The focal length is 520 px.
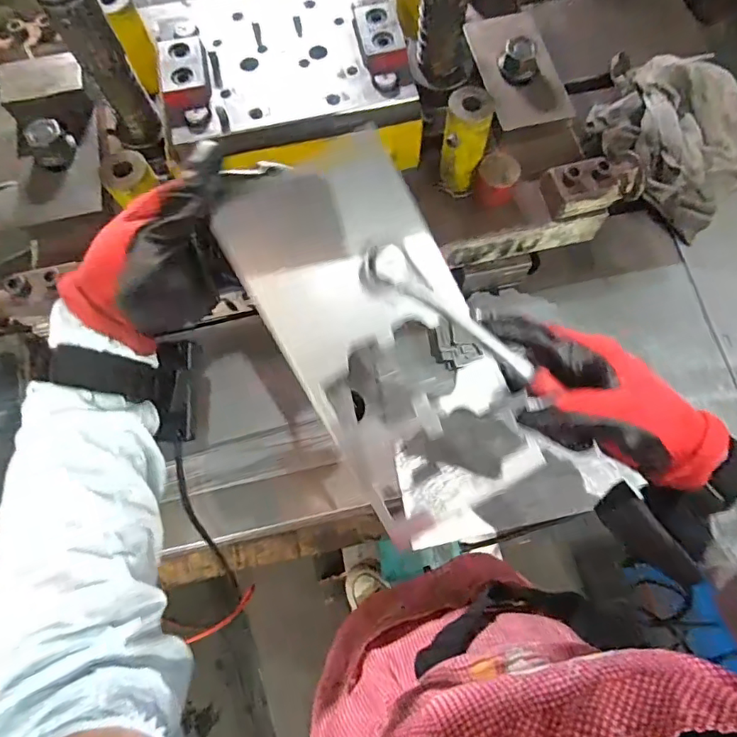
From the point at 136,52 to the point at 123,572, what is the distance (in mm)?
500

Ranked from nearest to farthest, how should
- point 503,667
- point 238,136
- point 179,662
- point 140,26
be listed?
point 179,662 < point 503,667 < point 238,136 < point 140,26

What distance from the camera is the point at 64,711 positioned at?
9.62 inches

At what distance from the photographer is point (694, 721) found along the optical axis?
20.6cm

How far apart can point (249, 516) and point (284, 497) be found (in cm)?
4.1

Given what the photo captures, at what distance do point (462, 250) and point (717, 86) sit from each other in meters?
0.447

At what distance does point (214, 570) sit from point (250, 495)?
78.3 cm

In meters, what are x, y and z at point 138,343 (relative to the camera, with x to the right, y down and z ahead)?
(-0.141, -0.016, 0.325)

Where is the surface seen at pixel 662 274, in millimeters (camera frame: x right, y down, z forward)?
(369, -119, 635)

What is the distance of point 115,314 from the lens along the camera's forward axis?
1.014ft

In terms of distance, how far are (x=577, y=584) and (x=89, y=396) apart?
126.1 centimetres

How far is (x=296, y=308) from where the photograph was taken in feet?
1.108

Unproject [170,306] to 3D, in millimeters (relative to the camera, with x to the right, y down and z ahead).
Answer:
(-126, -41, 336)

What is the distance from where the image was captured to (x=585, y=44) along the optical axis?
0.848 meters

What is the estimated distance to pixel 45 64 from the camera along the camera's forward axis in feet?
1.726

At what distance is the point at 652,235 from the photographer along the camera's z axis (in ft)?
2.138

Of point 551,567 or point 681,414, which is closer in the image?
point 681,414

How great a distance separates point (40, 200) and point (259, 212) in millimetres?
316

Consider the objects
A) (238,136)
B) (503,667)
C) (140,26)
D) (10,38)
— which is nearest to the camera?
(503,667)

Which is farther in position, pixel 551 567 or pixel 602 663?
pixel 551 567

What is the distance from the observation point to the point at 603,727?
214 mm

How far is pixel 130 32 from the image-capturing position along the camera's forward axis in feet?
1.680

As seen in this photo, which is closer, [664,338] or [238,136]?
[238,136]
